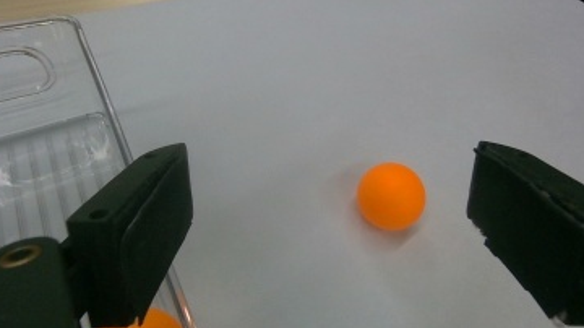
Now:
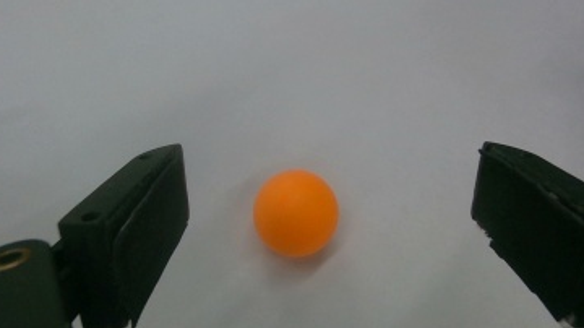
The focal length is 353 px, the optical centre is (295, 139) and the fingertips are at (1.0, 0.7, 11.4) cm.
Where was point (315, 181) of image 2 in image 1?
[407, 172]
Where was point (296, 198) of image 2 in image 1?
[391, 184]
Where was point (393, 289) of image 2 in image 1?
[462, 266]
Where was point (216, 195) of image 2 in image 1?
[322, 179]
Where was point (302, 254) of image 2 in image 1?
[395, 228]
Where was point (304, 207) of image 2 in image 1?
[397, 192]
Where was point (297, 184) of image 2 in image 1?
[392, 174]
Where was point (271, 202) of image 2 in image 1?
[371, 187]
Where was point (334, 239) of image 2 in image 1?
[422, 218]
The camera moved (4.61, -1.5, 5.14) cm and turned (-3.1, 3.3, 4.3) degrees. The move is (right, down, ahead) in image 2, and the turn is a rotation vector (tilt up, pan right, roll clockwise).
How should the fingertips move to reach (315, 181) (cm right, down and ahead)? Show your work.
Match in image 1: (407, 172)
Lens distortion: small
Without the rotation = (407, 172) rotated by (3.1, -3.3, -4.3) degrees = (386, 145)
Parallax in x = 386 - 315 = 71 px
Pixels from centre = 386 - 295 = 91 px
Depth = (focal length × move right - pixels from centre × move ahead) / parallax = (353 × 4.61 - 91 × 5.14) / 71 = (1627.33 - 467.74) / 71 = 1159.59 / 71 = 16.3 cm
Right of the camera = (x - centre x) × depth / focal length = (315 - 295) × 16.3 / 353 = 0.9 cm
Down from the camera = (y - centre y) × depth / focal length = (181 - 139) × 16.3 / 353 = 1.9 cm
From the fingertips = (right, down, depth) - fingertips = (0.9, 1.9, 16.3) - (1.0, 0.7, 11.4) = (-0.1, 1.2, 4.9) cm
Between the fingers? no
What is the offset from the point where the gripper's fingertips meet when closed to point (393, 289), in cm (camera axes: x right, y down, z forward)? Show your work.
Match in image 1: (462, 266)
Lens distortion: small
Without the rotation = (462, 266) rotated by (3.1, -3.3, -4.3) degrees = (443, 230)
Parallax in y = 230 - 289 = -59 px
Pixels from centre = 230 - 139 = 91 px
Depth = (focal length × move down - pixels from centre × move ahead) / parallax = (353 × (-1.5) - 91 × 5.14) / (-59) = (-529.5 - 467.74) / (-59) = -997.24 / (-59) = 16.9 cm
Right of the camera = (x - centre x) × depth / focal length = (393 - 295) × 16.9 / 353 = 4.7 cm
Down from the camera = (y - centre y) × depth / focal length = (289 - 139) × 16.9 / 353 = 7.2 cm
From the fingertips = (right, down, depth) - fingertips = (4.7, 7.2, 16.9) - (1.0, 0.7, 11.4) = (3.7, 6.5, 5.5) cm
Between the fingers? no
